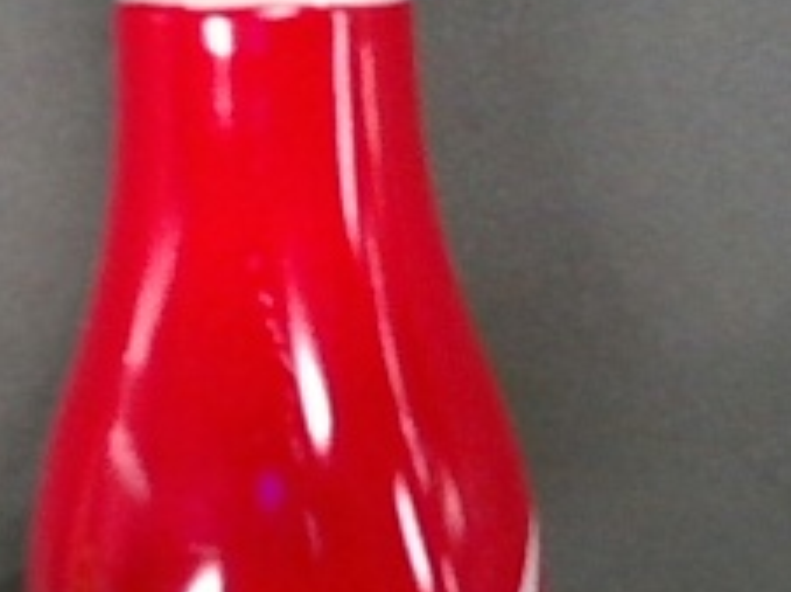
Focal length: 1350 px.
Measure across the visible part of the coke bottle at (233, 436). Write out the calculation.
Actual span ≈ 4.4 cm
Endpoints: (54, 436), (512, 436)
Apparent span = 512 - 54 = 458 px
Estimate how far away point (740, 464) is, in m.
0.157
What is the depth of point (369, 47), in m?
0.121
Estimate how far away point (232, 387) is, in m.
0.118
